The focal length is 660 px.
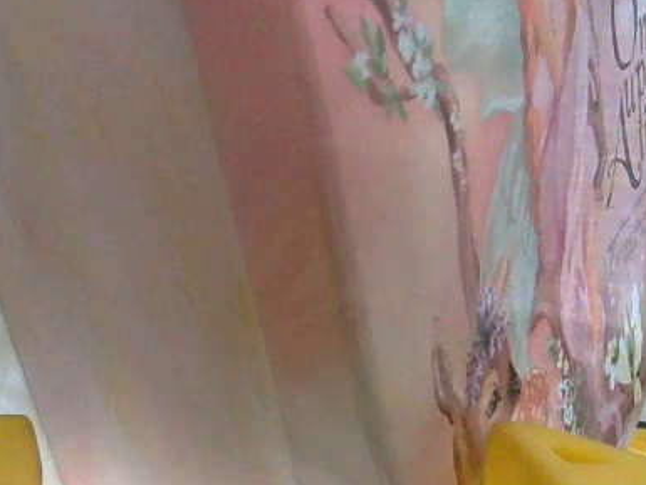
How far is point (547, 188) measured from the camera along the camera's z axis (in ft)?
0.381

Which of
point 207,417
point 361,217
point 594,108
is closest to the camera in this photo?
point 361,217

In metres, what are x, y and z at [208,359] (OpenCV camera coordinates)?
(-0.015, 0.015, 0.083)

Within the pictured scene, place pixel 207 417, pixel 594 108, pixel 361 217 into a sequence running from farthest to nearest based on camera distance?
pixel 594 108, pixel 207 417, pixel 361 217

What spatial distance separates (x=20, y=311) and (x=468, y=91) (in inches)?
3.40

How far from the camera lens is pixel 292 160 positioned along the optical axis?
6.3 cm

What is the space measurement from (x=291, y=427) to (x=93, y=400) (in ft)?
0.153

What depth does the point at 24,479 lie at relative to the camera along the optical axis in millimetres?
87

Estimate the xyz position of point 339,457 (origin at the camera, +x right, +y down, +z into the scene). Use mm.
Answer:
(2, 24, 77)

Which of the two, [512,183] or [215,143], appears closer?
[215,143]

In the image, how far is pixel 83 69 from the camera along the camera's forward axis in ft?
0.246

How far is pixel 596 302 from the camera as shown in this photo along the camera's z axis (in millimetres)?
147

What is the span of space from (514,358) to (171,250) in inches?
2.22

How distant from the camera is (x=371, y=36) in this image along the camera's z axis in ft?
0.217

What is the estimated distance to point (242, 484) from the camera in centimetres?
9.0

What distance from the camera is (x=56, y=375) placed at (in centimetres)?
11.6

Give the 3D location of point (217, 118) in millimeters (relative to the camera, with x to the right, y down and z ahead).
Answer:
(-11, -13, 66)

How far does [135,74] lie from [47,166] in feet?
0.090

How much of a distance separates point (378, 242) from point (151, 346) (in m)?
0.039

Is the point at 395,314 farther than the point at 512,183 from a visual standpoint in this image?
No

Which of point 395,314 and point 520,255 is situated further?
point 520,255

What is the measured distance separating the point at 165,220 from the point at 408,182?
29 millimetres

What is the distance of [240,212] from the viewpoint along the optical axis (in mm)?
70
